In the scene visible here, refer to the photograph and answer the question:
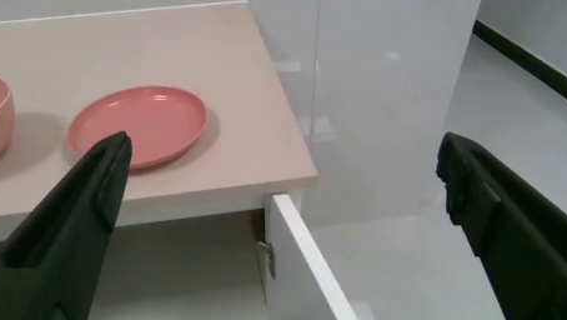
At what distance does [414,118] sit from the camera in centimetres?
125.0

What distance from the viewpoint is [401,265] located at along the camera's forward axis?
1218 mm

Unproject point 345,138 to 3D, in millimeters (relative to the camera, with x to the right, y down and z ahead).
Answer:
(181, -65, 1244)

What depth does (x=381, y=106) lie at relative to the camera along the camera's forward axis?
119.4cm

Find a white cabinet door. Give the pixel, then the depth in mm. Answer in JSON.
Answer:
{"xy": [317, 293], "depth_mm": 381}

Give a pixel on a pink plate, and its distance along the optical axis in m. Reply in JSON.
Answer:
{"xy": [138, 125], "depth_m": 0.517}

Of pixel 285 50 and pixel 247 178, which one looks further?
pixel 285 50

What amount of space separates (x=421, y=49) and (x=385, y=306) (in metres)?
0.698

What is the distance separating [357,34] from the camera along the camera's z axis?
1021 millimetres

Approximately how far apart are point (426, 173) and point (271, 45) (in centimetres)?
73.8

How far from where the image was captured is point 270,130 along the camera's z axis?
509 mm

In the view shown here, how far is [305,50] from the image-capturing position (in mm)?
1022

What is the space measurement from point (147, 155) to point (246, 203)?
12.9 centimetres

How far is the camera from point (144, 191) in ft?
1.396

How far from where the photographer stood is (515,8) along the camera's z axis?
1.925m

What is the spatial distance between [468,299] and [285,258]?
2.938 feet

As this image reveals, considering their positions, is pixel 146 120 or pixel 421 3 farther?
pixel 421 3

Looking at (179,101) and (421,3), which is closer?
(179,101)

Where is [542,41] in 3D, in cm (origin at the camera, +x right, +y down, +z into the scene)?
(112.4, -51.5, 182.7)
